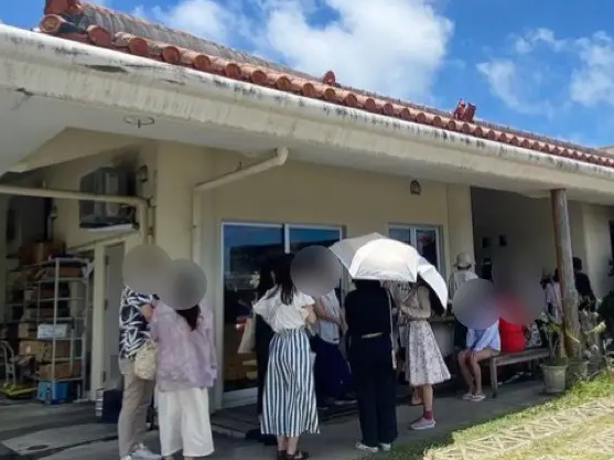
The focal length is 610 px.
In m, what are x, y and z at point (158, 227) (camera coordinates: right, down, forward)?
(-1.68, -0.03, 7.05)

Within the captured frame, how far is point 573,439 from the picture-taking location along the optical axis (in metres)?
5.49

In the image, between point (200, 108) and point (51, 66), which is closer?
point (51, 66)

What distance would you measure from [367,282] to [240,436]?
82.2 inches

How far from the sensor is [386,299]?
5638 millimetres

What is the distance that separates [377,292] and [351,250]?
680 mm

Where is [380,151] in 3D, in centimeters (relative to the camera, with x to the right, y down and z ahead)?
(69, -74, 565)

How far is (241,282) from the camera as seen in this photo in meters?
7.74

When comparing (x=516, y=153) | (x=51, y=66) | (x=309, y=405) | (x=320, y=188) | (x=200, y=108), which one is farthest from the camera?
(x=320, y=188)

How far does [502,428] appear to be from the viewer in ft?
19.8

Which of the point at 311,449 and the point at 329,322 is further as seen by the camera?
the point at 329,322

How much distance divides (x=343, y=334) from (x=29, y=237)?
6.27 metres

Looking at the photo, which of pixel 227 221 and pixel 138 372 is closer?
pixel 138 372

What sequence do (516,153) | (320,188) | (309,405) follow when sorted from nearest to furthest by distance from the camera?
(309,405) → (516,153) → (320,188)

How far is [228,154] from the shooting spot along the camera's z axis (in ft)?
24.9

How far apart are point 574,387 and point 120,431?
537cm

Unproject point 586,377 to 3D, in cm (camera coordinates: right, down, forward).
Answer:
(358, 189, 764)

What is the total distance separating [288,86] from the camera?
190 inches

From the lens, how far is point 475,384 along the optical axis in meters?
7.70

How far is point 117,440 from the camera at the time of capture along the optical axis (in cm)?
648

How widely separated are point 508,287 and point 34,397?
23.9 ft

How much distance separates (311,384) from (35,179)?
6834 mm

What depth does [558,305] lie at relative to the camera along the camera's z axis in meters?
8.98
